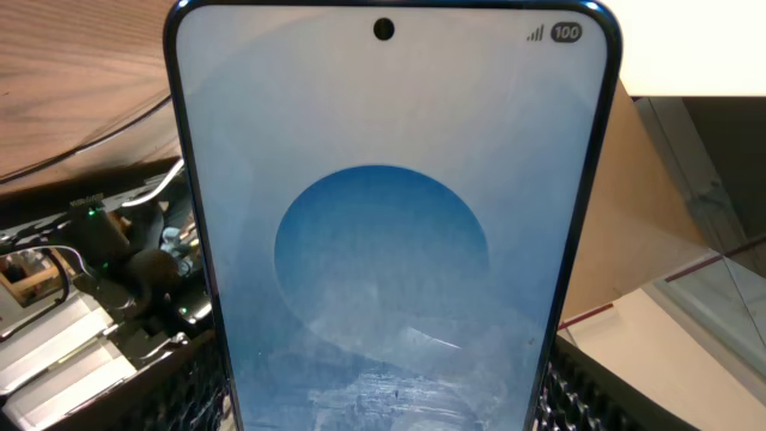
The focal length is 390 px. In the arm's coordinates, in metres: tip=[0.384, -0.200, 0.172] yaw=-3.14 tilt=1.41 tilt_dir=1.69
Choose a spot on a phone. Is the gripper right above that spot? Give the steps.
Phone: pixel (391, 121)
Where the gripper would land: (382, 353)
Offset right in the image ≈ 0.033 m
Offset up in the image ≈ 0.015 m
Image right, in the arm's axes = (cos(yaw), sin(yaw)) = (cos(-3.14), sin(-3.14)) = (-1.000, -0.002)
Image up, in the arm's axes = (-sin(yaw), cos(yaw)) = (0.002, -1.000)
Move = offset right × image right + offset up × image up = 0.033 × (-1.000, -0.002) + 0.015 × (0.002, -1.000) = (-0.033, -0.015) m
Target = tip + move = (0.384, -0.200) + (-0.033, -0.015) = (0.351, -0.215) m
Length of the move = √((-0.033)² + (-0.015)²) = 0.036 m
Lined up (within 0.02 m)? 0.036 ≥ 0.02, so no
